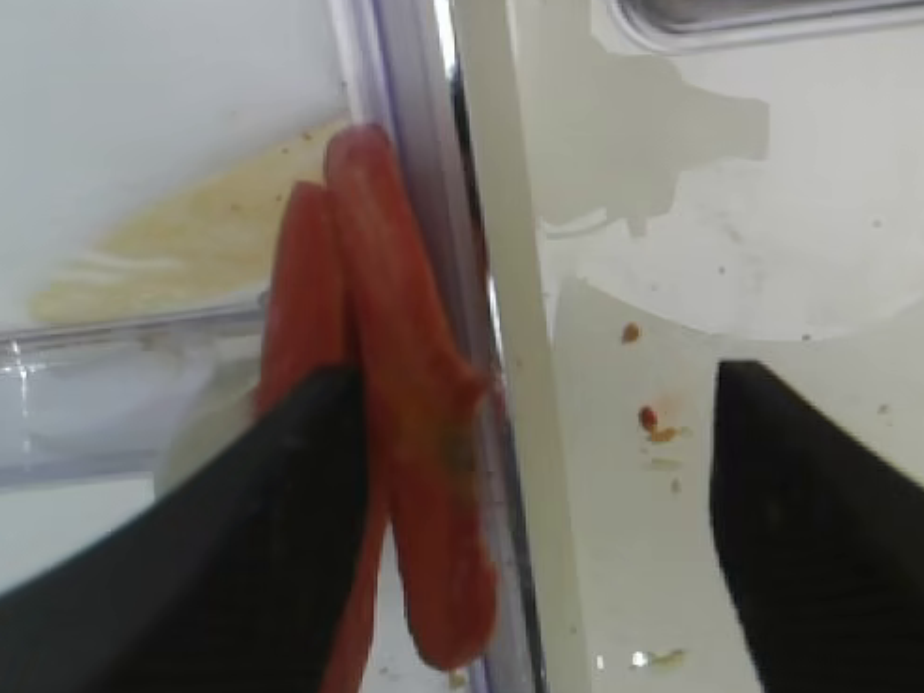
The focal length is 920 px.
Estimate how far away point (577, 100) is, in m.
0.17
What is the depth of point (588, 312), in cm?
18.7
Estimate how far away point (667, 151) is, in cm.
17.7
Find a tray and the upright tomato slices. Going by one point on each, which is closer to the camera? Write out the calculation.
Tray: at (776, 241), depth ~ 18.3 cm
Upright tomato slices: at (410, 431), depth ~ 14.0 cm
Comparison: 14.0 < 18.3
Closer: upright tomato slices
